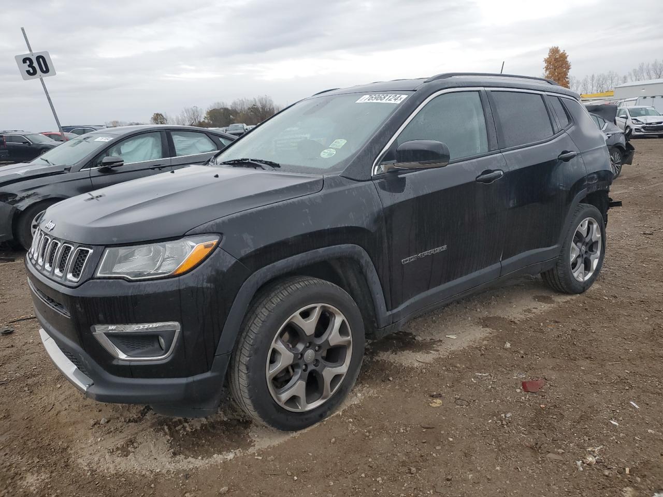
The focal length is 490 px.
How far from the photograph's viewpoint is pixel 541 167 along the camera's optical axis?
12.1 feet

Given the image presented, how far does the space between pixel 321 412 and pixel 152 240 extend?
49.8 inches

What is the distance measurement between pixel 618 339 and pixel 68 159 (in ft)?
21.7

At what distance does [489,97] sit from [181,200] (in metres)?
2.33

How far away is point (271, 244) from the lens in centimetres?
230

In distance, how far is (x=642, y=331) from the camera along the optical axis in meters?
3.61

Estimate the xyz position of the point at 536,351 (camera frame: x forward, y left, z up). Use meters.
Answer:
(3.37, -1.42, -0.71)

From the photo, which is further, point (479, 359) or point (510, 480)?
point (479, 359)

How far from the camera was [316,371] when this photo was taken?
2.56m

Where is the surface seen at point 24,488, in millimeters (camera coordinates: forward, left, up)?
(2275, 1427, -1119)

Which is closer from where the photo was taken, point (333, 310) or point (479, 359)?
point (333, 310)

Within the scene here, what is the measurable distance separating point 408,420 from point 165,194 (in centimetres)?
177

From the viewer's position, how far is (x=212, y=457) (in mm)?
2428

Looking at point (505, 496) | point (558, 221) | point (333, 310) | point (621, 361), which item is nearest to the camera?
point (505, 496)

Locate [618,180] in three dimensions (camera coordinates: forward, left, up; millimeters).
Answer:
(11055, -6478, 1527)

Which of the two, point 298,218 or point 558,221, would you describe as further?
point 558,221

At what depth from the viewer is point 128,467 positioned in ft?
7.87

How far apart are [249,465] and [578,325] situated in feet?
8.90

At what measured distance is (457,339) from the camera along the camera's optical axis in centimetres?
358

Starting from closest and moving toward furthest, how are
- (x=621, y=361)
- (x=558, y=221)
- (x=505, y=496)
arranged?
(x=505, y=496) < (x=621, y=361) < (x=558, y=221)

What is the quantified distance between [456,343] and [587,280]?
161 cm

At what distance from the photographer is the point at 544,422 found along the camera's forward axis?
2580 mm

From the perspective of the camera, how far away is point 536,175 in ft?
12.0
